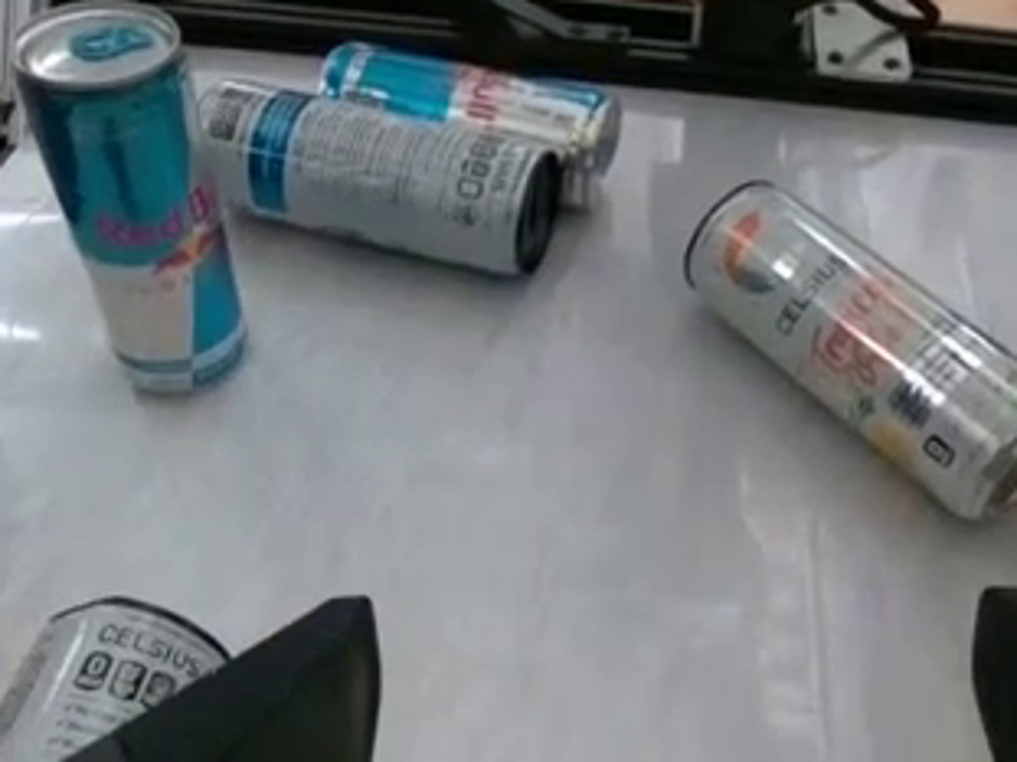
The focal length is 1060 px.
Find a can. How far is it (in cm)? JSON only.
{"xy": [430, 188], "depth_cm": 43.5}
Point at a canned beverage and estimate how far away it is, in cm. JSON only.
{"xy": [96, 53], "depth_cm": 32.8}
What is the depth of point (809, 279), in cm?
39.9
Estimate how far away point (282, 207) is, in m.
0.458
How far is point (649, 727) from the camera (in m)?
0.334
